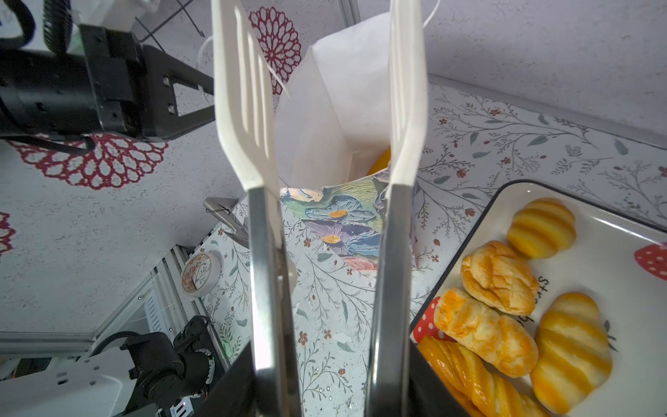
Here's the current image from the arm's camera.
the 3d offset from hand to the striped croissant at 485,393 in hand frame
(in centimeters)
Right by 17.8 cm, down by 21.4 cm, forward by 8.2 cm
Left of the end effector or right of it, where's the golden roll at 540,233?
Right
How far away from the viewer does the tray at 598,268 sit (centimeters)?
30.8 cm
Looking at the image, how far left or right of the fingertips is the tray (centimeters)?
Right by 35.8 cm
Give the along-axis distance from the fingertip plane to the golden roll at 540,233. (in centimeters)
19.8 cm
